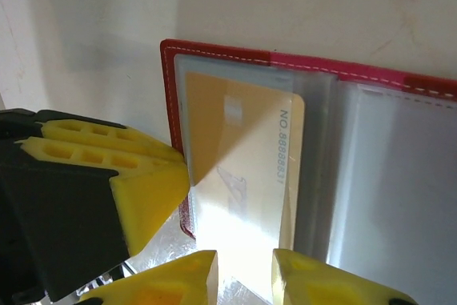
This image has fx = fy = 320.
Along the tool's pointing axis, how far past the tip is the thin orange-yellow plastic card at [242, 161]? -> About 1.2 in, forward only.
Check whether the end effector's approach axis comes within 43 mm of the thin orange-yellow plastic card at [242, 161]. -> yep
